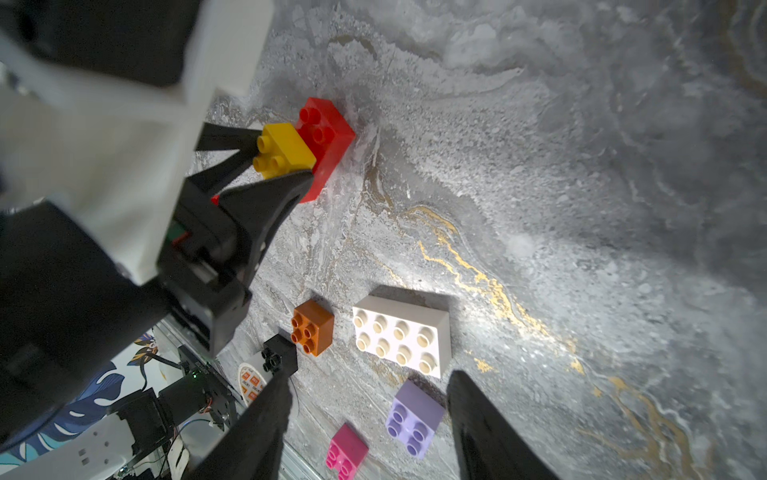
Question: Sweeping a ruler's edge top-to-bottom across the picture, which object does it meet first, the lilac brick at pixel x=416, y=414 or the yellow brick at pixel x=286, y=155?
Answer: the yellow brick

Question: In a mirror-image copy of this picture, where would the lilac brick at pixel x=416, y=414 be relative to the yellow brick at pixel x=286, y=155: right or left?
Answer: left

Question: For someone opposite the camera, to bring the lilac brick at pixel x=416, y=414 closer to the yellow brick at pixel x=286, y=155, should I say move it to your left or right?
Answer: right

